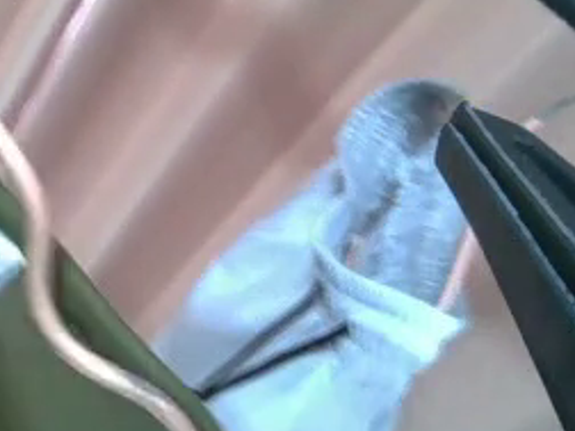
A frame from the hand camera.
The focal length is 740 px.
1. So is the spot at pixel (108,58) further from the camera than 100 centimeters, would you say?
(a) Yes
(b) No
(b)
2. So is the spot at pixel (562,103) further from the camera than 27 centimeters, would you say?
(a) Yes
(b) No
(a)
3. So is the spot at pixel (263,101) further from the camera than 200 centimeters, would you say?
(a) Yes
(b) No
(b)
4. So is the spot at pixel (468,53) further from the camera than 90 centimeters, would you say?
(a) No
(b) Yes
(a)
5. So is the spot at pixel (138,199) further from the camera than 100 centimeters, would you say?
(a) No
(b) Yes
(a)
